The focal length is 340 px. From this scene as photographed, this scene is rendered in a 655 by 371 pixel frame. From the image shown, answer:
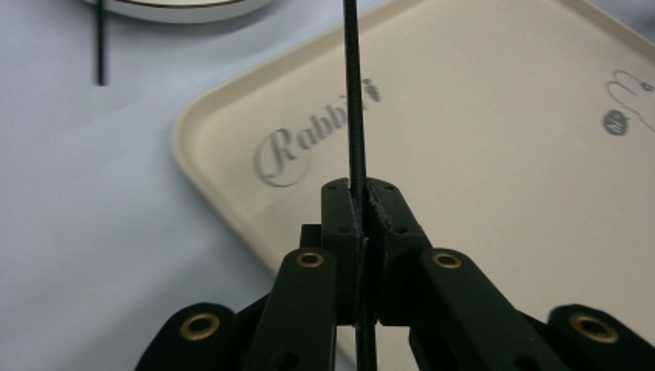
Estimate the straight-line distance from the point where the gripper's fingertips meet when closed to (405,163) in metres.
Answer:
0.093

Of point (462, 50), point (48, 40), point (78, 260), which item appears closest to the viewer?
point (78, 260)

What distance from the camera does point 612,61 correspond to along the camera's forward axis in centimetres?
29.2

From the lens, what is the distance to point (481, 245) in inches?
7.04

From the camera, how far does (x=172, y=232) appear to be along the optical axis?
0.155 meters

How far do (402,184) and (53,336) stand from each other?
17.0 centimetres

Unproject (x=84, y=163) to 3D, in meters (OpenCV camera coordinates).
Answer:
(-0.119, -0.011, 0.163)

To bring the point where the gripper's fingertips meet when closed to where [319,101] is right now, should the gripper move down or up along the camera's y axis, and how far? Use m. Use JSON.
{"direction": "up", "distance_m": 0.058}

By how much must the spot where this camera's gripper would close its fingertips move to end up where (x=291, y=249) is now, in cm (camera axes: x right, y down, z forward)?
(-2.7, 2.4, 4.6)

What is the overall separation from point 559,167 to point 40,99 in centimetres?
30.9

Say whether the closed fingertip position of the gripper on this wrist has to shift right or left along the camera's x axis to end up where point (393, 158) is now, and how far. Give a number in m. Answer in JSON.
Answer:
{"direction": "right", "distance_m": 0.029}

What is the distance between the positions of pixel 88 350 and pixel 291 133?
13.3cm

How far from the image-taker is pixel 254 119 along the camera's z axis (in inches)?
7.54

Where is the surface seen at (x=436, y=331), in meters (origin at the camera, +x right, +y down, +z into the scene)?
(0.021, 0.028, 0.063)

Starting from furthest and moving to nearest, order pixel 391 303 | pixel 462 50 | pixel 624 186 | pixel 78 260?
pixel 462 50
pixel 624 186
pixel 78 260
pixel 391 303

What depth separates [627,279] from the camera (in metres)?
0.186

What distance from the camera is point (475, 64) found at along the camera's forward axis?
25.3 cm

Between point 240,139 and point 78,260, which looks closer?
point 78,260

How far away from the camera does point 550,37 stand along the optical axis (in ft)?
0.958

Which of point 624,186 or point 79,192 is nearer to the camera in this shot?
point 79,192

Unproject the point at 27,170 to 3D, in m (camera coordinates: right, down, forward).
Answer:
(-0.141, -0.007, 0.156)

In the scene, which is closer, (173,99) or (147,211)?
(147,211)

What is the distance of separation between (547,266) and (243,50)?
223 millimetres

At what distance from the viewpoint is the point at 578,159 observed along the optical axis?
0.224 m

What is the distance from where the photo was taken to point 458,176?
0.650 feet

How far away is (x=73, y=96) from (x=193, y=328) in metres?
0.183
